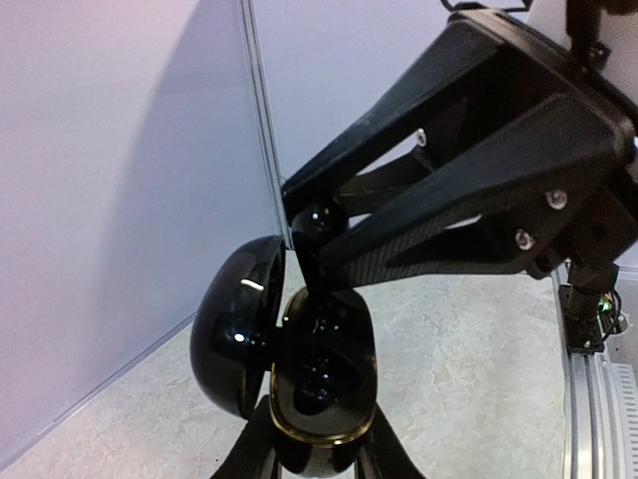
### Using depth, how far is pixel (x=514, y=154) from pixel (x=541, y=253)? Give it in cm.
I get 5.4 cm.

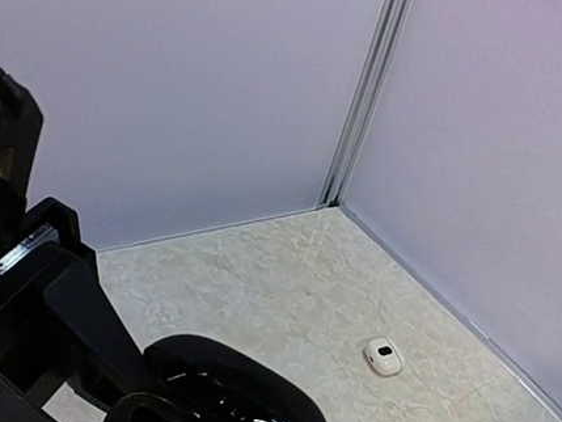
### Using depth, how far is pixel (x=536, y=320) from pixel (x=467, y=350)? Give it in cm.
I get 11.7 cm.

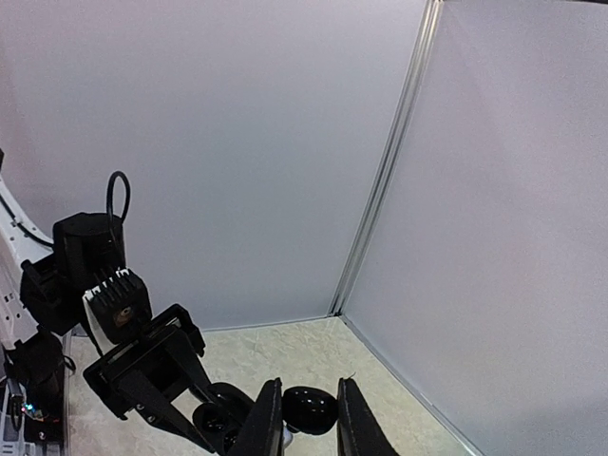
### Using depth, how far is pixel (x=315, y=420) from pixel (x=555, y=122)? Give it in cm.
I get 65.0 cm.

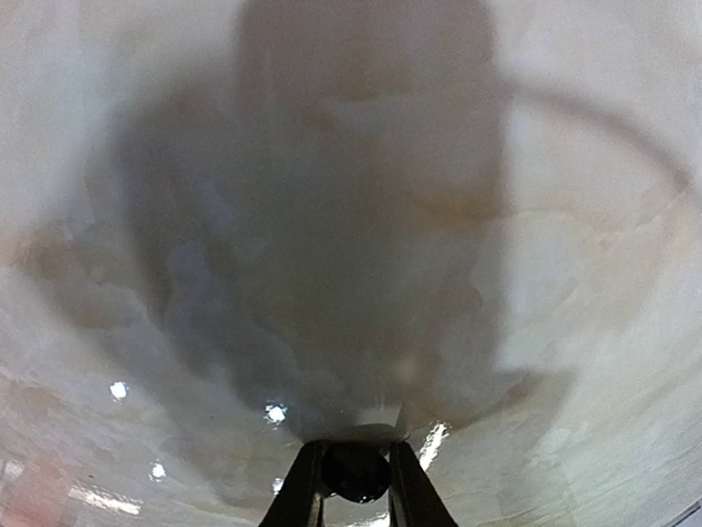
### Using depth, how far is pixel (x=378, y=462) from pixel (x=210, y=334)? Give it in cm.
I get 5.3 cm.

